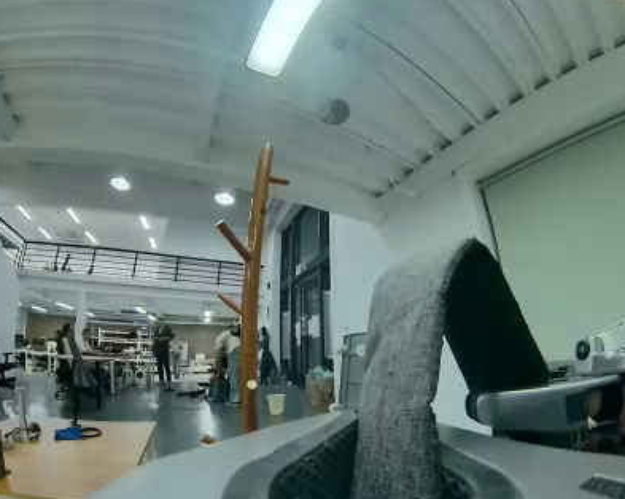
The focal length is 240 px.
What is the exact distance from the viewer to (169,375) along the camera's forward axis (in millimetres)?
4530

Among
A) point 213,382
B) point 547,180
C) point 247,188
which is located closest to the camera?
point 547,180

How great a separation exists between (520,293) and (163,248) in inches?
263.77

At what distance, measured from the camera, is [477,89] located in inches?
53.62

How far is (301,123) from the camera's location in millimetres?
1878

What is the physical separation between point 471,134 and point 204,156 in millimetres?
2227

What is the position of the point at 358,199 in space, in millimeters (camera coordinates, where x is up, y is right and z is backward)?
(559, 490, -2625)

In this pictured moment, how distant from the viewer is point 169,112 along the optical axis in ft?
5.647

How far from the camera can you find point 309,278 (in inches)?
189.39

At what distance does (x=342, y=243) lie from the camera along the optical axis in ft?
11.228

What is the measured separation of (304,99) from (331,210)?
1207mm

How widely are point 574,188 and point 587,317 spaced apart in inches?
36.09

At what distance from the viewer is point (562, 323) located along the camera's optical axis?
100.7 centimetres

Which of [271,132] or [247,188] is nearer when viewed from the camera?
[271,132]

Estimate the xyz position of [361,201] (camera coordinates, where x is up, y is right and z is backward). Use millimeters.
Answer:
(548, 531, -2647)

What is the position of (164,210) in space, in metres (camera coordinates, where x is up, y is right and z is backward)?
(0.964, -3.370, -5.353)

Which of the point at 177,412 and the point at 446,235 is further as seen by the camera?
the point at 177,412

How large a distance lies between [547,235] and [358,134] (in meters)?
1.672

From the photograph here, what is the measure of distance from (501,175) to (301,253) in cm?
415.5

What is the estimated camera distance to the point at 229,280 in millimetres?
6246

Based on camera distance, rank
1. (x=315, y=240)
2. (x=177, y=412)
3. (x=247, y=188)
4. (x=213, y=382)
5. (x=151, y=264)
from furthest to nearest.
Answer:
(x=151, y=264) → (x=315, y=240) → (x=213, y=382) → (x=177, y=412) → (x=247, y=188)

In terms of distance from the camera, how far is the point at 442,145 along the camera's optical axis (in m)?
1.927

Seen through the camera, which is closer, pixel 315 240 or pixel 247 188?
pixel 247 188
